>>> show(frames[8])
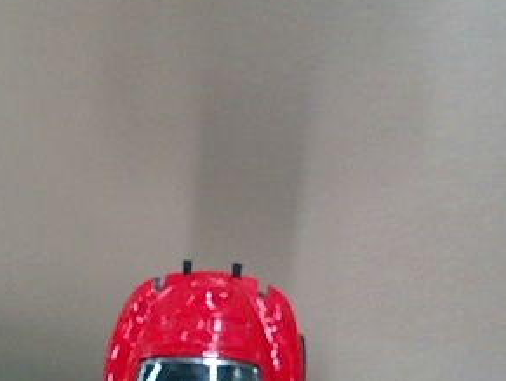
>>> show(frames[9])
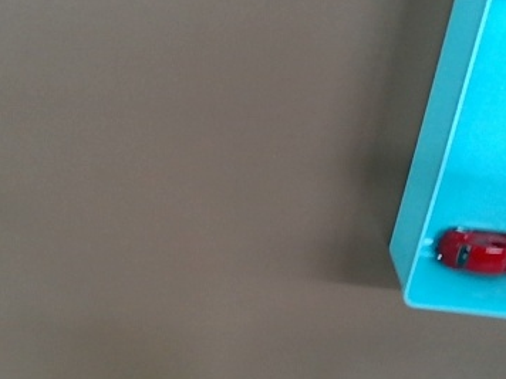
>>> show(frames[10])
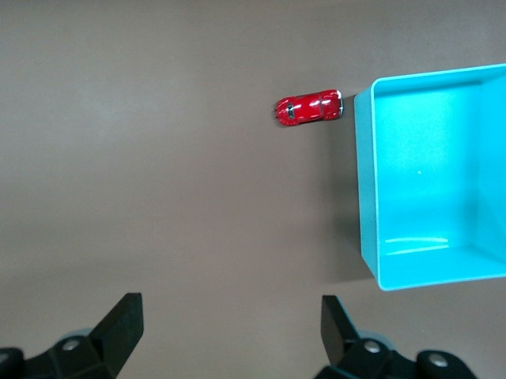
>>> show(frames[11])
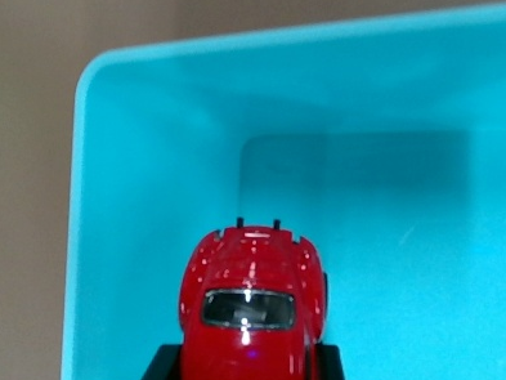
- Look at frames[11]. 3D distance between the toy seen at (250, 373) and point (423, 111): 5 inches
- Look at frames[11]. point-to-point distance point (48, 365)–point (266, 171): 7 inches
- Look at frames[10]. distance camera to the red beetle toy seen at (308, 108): 19 inches
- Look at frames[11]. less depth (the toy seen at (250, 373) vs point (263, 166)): the toy seen at (250, 373)
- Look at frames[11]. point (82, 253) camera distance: 7 inches
